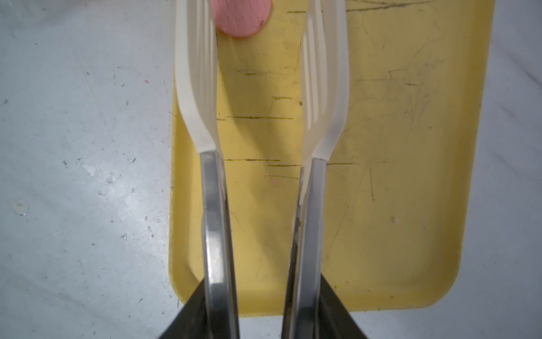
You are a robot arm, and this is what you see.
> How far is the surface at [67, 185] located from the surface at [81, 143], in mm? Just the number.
27
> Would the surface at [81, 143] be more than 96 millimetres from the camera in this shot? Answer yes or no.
yes
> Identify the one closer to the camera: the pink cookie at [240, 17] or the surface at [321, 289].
surface at [321, 289]
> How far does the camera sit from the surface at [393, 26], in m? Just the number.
0.140
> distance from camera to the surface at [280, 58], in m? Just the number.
0.131
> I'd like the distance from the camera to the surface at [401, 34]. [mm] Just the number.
141
